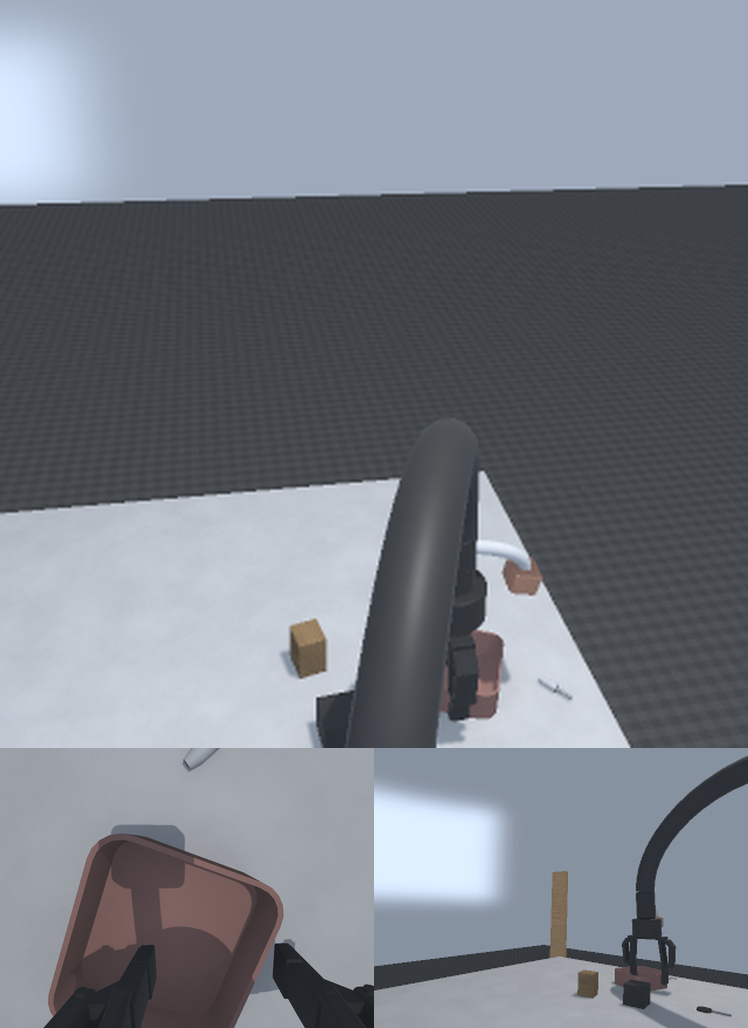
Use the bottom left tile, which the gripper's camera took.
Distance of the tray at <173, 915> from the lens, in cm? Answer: Depth: 13.8 centimeters.
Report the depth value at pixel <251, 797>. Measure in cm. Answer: 12.9 centimeters, roughly.
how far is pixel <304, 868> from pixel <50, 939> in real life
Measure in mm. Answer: Just about 155 millimeters.
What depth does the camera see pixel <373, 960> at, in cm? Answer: Somewhere near 14.8 centimeters.
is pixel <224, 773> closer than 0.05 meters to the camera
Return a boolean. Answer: false
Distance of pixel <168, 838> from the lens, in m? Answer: 0.133 meters.
